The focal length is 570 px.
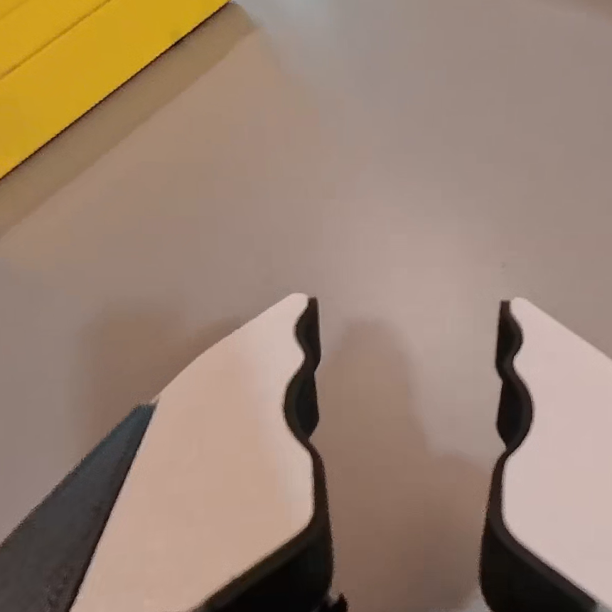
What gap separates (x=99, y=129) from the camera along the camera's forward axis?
0.46 meters

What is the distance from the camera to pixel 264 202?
0.32 m

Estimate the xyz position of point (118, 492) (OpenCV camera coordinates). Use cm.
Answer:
(-2.4, 2.6, 8.2)

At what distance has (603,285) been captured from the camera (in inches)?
7.54

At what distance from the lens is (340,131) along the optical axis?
328mm

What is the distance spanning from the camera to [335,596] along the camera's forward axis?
169 mm

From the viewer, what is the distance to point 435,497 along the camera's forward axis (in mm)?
173

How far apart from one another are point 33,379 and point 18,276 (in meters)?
0.10

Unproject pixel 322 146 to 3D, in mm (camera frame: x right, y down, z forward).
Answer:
(12, -87, 326)

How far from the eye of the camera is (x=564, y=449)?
3.12 inches

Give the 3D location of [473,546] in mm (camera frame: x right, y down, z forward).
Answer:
(49, 71, 159)

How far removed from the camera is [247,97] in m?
0.40

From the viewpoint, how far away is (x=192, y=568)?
0.231ft

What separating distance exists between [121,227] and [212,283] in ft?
0.31
